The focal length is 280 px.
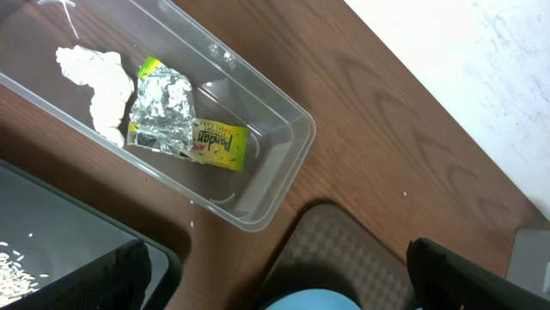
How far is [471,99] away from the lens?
0.497 m

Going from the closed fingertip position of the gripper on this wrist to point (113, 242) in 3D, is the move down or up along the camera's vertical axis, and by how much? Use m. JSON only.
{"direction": "down", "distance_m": 0.053}

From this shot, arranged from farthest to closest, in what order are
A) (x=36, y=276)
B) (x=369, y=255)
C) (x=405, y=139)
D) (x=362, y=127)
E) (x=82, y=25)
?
(x=405, y=139)
(x=362, y=127)
(x=369, y=255)
(x=82, y=25)
(x=36, y=276)

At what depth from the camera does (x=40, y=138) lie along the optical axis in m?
0.269

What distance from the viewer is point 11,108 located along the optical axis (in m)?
0.264

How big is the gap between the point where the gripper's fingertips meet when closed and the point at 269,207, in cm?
16.0

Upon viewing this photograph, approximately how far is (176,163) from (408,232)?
374mm

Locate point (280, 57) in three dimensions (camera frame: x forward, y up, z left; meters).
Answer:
(0.402, 0.142, -0.005)

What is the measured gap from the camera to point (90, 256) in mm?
269

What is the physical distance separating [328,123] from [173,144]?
0.226 meters

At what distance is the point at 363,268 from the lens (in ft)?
1.306

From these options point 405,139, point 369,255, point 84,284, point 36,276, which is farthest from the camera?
point 405,139

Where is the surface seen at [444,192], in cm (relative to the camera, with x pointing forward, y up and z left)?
(50.5, -6.7, -30.6)

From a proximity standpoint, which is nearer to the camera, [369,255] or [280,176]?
[280,176]

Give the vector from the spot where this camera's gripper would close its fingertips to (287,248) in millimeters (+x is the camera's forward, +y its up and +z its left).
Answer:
(260, -84, -14)

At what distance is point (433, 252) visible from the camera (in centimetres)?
8.1

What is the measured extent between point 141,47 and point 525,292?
0.366 metres

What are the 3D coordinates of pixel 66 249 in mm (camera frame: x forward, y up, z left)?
(263, -89, 200)

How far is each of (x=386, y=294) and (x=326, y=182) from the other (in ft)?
0.619

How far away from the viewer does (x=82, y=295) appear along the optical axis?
6.5 centimetres

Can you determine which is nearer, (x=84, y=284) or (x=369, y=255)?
(x=84, y=284)

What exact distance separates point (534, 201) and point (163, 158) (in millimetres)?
770

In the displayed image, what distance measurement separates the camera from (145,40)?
0.310 metres

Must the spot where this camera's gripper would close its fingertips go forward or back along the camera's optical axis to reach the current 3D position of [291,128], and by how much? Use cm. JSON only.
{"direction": "forward", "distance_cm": 21.2}

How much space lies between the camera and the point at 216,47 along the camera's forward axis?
10.28 inches

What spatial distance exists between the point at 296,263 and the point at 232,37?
309mm

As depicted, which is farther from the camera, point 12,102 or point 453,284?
point 12,102
